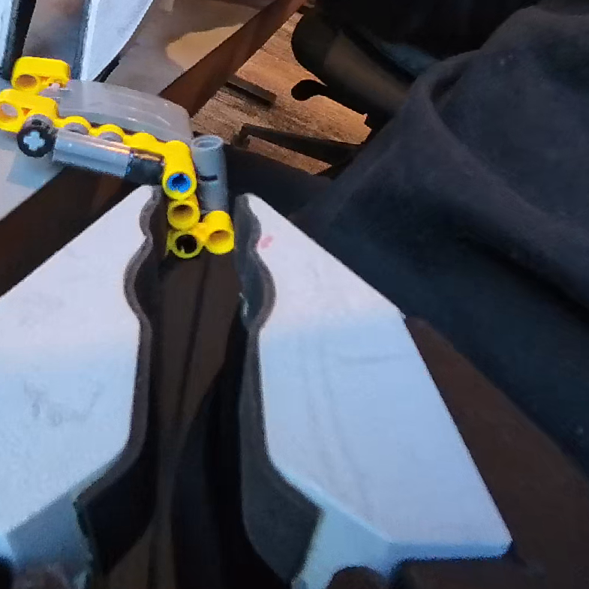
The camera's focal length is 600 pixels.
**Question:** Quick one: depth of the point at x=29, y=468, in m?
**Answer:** I'd estimate 0.068m.

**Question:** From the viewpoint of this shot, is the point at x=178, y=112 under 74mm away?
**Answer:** No

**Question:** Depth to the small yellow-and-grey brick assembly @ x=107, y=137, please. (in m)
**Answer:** It's about 0.130m away.

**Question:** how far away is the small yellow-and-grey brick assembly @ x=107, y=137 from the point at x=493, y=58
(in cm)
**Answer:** Close to 14.5cm.

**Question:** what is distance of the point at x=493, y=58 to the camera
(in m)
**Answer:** The camera is 0.215m from the point at x=493, y=58.

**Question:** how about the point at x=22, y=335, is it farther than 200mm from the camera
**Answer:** No

